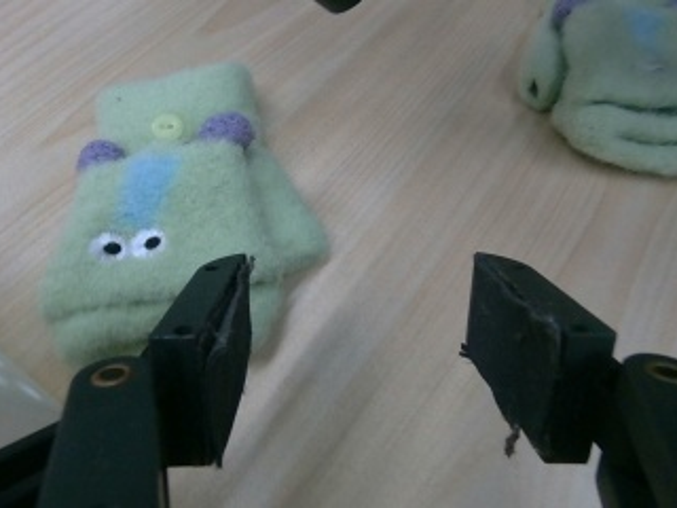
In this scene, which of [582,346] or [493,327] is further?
[493,327]

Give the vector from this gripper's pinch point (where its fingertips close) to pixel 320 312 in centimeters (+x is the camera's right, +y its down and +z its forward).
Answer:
(-1.3, 1.2, 3.4)

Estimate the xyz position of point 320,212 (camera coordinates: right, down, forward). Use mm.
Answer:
(-7, -15, 165)

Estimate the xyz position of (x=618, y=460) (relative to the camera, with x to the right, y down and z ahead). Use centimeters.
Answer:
(3.9, 2.9, 6.5)

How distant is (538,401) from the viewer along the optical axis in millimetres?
74

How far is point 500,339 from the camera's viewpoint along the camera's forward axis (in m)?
0.087

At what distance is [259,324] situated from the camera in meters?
0.135

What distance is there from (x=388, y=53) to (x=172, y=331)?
0.176 metres

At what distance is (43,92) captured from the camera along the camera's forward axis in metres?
0.188

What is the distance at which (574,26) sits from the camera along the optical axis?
0.183 metres

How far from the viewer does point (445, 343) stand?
0.471 feet

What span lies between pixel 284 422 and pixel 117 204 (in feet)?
0.274

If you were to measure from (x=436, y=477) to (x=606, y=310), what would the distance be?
0.255 ft

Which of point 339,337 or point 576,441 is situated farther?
point 339,337

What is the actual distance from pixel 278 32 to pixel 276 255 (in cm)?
12.4

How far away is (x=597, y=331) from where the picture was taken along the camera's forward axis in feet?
0.226

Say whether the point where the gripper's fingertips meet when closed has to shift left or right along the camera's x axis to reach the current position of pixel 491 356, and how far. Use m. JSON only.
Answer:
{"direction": "right", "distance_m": 0.023}

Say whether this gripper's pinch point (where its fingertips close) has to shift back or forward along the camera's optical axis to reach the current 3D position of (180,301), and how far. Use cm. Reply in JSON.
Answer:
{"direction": "back", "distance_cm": 3.5}

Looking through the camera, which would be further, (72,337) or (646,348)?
(646,348)

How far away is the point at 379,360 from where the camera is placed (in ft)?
0.461

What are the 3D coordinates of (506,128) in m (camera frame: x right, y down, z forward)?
(0.068, -0.051, 0.186)

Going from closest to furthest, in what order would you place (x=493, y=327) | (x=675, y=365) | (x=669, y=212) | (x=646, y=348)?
(x=675, y=365), (x=493, y=327), (x=646, y=348), (x=669, y=212)

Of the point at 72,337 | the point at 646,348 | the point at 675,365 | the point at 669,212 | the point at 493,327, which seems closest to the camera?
the point at 675,365

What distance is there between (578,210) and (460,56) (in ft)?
0.289

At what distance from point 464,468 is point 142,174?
13.0 centimetres

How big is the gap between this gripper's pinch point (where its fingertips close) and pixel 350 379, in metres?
0.040

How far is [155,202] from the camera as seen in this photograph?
0.140 m
